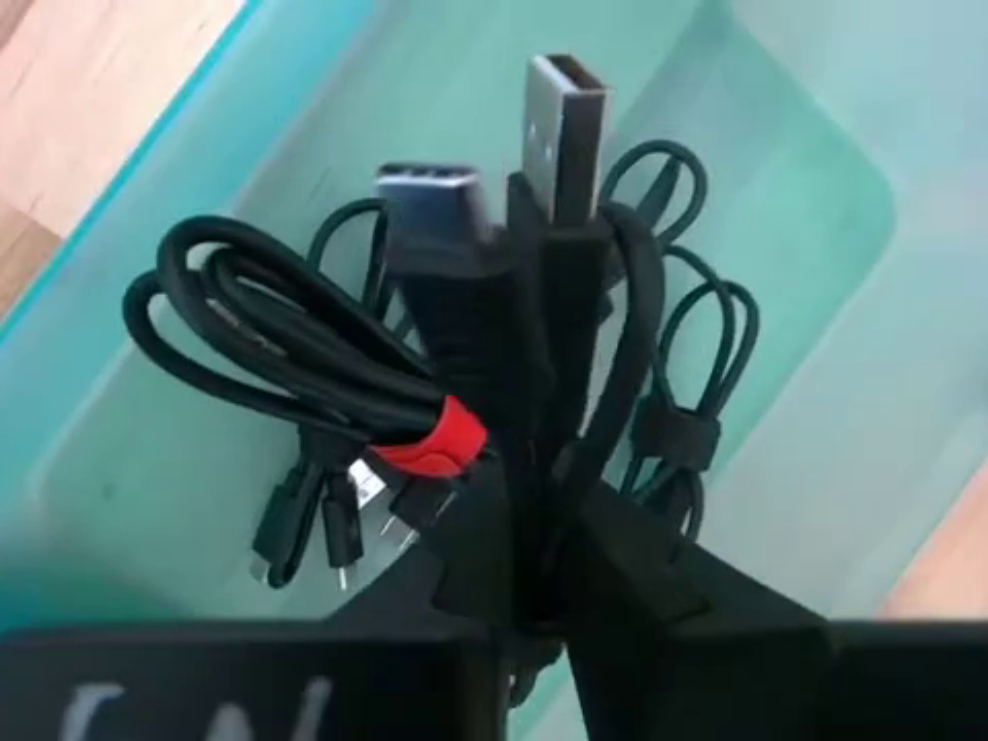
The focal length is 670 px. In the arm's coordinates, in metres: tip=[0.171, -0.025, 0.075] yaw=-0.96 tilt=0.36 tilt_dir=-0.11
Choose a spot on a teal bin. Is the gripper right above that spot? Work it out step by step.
Teal bin: at (906, 124)
Where the gripper would land: (469, 443)
Error right in the image ≈ 0.156 m
Error up in the image ≈ 0.092 m
Image right, in the arm's axes = (cos(yaw), sin(yaw)) = (cos(-0.96), sin(-0.96)) = (0.574, -0.819)
Image up, in the arm's axes = (-sin(yaw), cos(yaw)) = (0.819, 0.574)
Move = error right × image right + error up × image up = 0.156 × (0.574, -0.819) + 0.092 × (0.819, 0.574) = (0.165, -0.075) m
New position = tip + move = (0.171, -0.025) + (0.165, -0.075) = (0.336, -0.100) m
Distance to move = √(0.165² + (-0.075)²) = 0.181 m
Lined up (within 0.02 m)? 0.181 ≥ 0.02, so no
